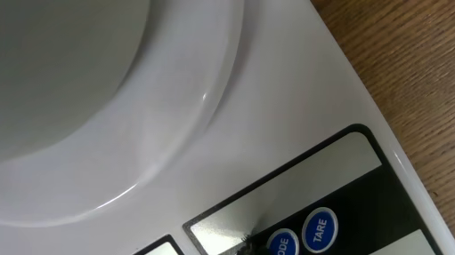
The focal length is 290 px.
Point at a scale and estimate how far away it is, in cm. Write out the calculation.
Pixel: (279, 168)
Opposite edges: (4, 160), (407, 159)
Span in pixels = √((407 - 4)² + (160 - 159)²) = 403 px
Real span ≈ 12.5 cm
Depth = focal length · real span / span in pixels = 290 · 12.5 / 403 = 9.0 cm
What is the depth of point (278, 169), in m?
0.093
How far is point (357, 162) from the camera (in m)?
0.089
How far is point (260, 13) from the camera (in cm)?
9.0
